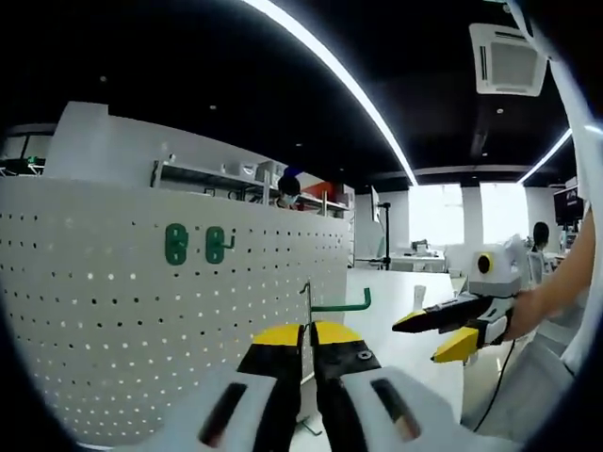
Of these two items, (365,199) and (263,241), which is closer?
(263,241)

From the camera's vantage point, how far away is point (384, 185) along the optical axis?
521.9 cm

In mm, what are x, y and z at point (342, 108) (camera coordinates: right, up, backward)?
(547, 1722, -2417)

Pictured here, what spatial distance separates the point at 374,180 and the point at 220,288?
5492mm

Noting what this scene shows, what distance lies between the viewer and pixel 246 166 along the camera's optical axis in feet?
8.26

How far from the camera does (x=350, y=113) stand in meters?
2.52

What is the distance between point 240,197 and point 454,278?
544.3cm

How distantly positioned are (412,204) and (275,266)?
5.62 metres

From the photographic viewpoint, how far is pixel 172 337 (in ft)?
0.55

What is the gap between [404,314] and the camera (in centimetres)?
73.7

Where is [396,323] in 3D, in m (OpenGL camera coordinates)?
(0.116, -0.117, -0.212)

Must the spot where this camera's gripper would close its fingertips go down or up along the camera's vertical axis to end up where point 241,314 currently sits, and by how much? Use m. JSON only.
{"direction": "down", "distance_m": 0.066}

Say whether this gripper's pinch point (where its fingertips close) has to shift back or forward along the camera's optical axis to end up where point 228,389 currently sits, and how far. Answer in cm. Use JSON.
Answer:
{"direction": "back", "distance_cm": 7.9}

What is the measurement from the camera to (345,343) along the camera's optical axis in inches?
2.97

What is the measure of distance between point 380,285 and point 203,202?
1.31 meters

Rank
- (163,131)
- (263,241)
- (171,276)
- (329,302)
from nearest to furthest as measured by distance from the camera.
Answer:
(171,276) < (263,241) < (329,302) < (163,131)

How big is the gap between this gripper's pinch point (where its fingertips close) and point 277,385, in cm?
7.3

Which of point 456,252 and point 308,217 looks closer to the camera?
point 308,217

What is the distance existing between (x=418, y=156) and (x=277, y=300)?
4646 millimetres

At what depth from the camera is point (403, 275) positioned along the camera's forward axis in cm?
160.3

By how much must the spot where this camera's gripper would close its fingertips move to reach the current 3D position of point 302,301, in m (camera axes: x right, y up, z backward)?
(0.001, -0.082, -0.227)

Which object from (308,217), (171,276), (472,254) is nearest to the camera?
(171,276)

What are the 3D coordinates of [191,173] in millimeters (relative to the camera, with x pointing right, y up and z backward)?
(-1341, 675, -2048)

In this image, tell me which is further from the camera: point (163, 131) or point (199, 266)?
point (163, 131)

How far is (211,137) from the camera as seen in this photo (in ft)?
8.50

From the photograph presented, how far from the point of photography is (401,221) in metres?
5.03

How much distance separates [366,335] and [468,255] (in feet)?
17.95
